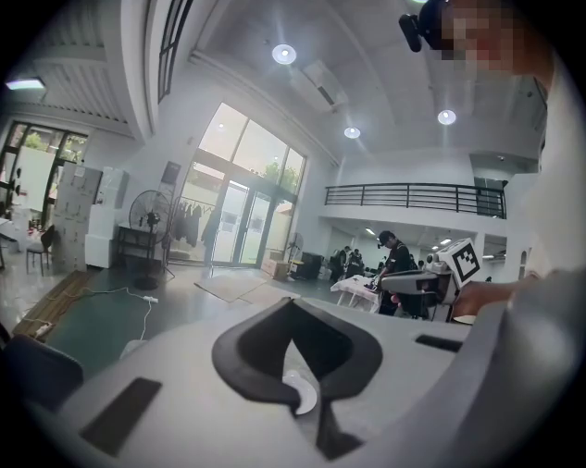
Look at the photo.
The real-world distance between pixel (x=367, y=175) and pixel (x=278, y=257) is approximately 4.33 meters.
From the camera's viewpoint, the farther of pixel (x=228, y=190) and pixel (x=249, y=295) is pixel (x=228, y=190).
Pixel (x=249, y=295) and pixel (x=255, y=260) are 1.92 meters apart.
As far as I can tell, pixel (x=367, y=175) is 4.50 meters from the camera.
In the comparison between pixel (x=201, y=122) and pixel (x=255, y=260), the closer to the camera is pixel (x=201, y=122).
Pixel (x=413, y=166) and pixel (x=228, y=190) sit about 5.66 meters from each other.
From where the picture was taken, pixel (x=413, y=166) is about 3.37 meters away.
Measured from the camera, pixel (x=278, y=257) is 4.39 meters away.
